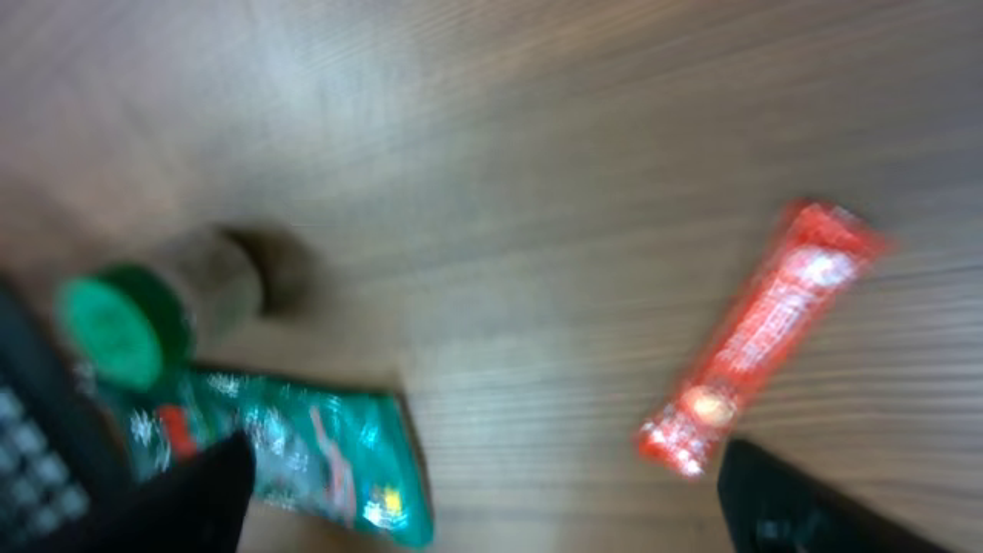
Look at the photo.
How far should the hand move laterally to line up with the lid at 120,314 in centimetres? The sideways correction needed to align the end effector with the lid at 120,314 is 19.6cm left.
How far should the hand move laterally to line up with the pale green crinkled plastic packet at 335,460 in centimetres? The sideways correction needed to align the end effector with the pale green crinkled plastic packet at 335,460 is 11.2cm left.
Still short of the pale green crinkled plastic packet at 335,460 after the jaws advance 10cm straight ahead? Yes or no? yes
After going 30cm forward, am I still short of the lid at 120,314? Yes or no? no
